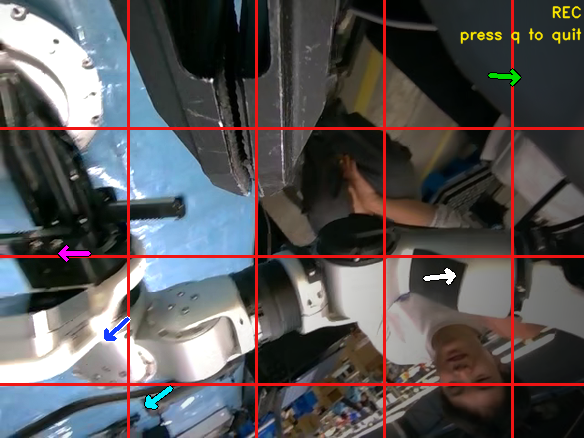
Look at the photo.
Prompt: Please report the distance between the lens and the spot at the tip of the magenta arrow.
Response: Around 18.0 centimetres

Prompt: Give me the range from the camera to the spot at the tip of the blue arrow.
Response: Around 21.9 centimetres

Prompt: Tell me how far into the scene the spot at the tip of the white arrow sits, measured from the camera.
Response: Around 25.9 centimetres

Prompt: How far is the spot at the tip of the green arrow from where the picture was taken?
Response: Around 24.0 centimetres

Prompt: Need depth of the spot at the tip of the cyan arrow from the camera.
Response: Around 68.3 centimetres

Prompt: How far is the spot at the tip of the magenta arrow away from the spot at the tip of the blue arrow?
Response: Around 6.8 centimetres

